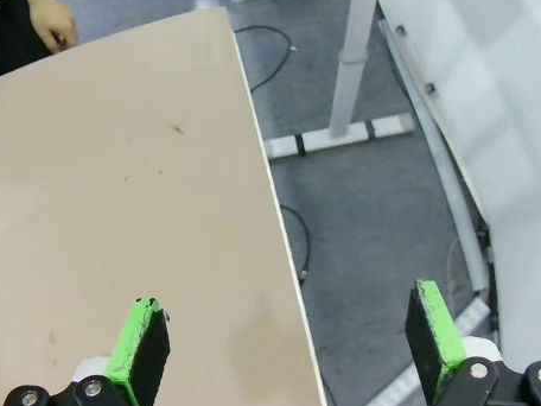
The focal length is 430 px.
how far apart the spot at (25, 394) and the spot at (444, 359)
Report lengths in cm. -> 9.6cm.
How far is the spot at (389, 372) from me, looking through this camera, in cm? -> 110.8cm.
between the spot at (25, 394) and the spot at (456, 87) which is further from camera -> The spot at (456, 87).
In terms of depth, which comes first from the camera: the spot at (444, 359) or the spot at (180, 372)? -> The spot at (444, 359).
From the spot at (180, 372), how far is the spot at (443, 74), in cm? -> 117.0cm.
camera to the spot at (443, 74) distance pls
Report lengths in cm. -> 119.5cm.
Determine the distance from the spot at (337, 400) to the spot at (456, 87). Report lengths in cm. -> 93.4cm.
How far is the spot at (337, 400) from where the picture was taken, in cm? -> 109.4cm.
